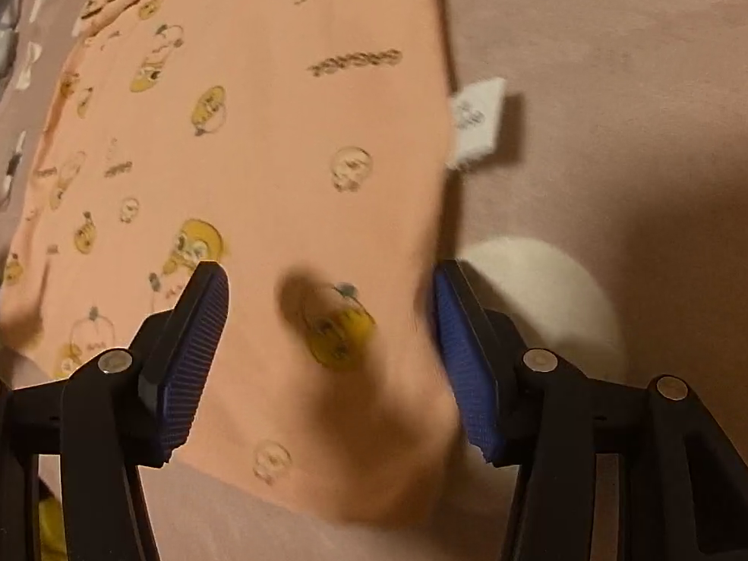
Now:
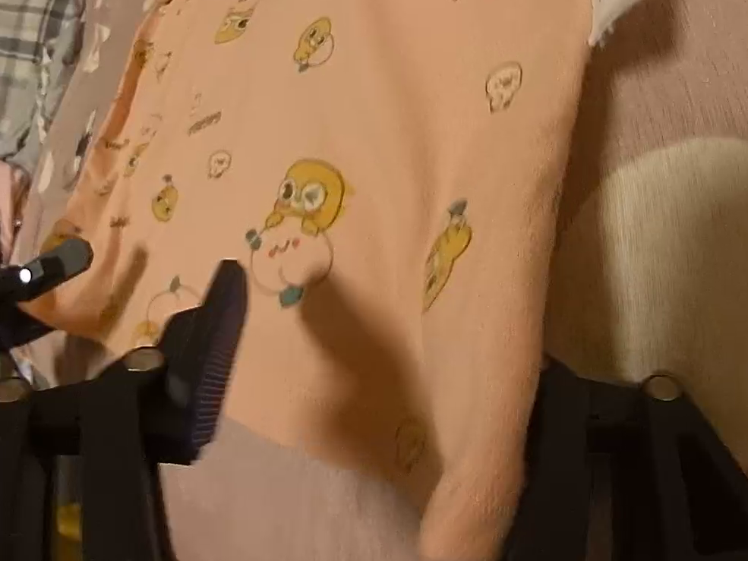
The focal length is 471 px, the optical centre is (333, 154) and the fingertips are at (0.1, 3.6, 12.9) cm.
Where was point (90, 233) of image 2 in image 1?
[21, 254]
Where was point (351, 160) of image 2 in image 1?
[229, 225]
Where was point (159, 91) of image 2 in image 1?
[81, 127]
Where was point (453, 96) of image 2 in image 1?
[310, 176]
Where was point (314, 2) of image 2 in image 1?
[213, 67]
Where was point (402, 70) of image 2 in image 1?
[274, 147]
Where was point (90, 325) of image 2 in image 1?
[24, 340]
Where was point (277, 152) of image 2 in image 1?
[174, 208]
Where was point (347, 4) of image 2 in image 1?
[239, 75]
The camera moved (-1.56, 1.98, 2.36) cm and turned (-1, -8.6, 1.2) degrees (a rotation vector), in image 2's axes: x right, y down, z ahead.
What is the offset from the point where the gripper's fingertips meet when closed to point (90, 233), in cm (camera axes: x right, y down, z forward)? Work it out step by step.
In image 1: (21, 254)
Lens distortion: too large to triangulate
Depth by eye ≈ 27.8 cm
Right of the camera ≈ -16.0 cm
Down from the camera ≈ 5.2 cm
From the fingertips = (right, down, depth) − fingertips = (-16.0, 5.2, 27.8) − (0.1, 3.6, 12.9) = (-16.1, 1.6, 14.9) cm
Between the fingers? no
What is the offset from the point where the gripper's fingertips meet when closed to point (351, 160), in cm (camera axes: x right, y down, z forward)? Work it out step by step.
In image 1: (229, 225)
Lens distortion: small
Corrected for the turn = (229, 225) rotated by (1, 8.6, -1.2) degrees = (303, 217)
Shift in y = 217 − 160 = 57 px
Pixels from centre = 217 − 154 = 63 px
Depth = (focal length × move down − pixels from centre × move ahead) / shift = (471 × 1.98 − 63 × 2.36) / 57 = (932.58 − 148.68) / 57 = 783.9 / 57 = 13.8 cm
Right of the camera = (x − centre x) × depth / focal length = (351 − 333) × 13.8 / 471 = 0.5 cm
Down from the camera = (y − centre y) × depth / focal length = (160 − 154) × 13.8 / 471 = 0.2 cm
From the fingertips = (right, down, depth) − fingertips = (0.5, 0.2, 13.8) − (0.1, 3.6, 12.9) = (0.4, -3.4, 0.9) cm
Between the fingers? no
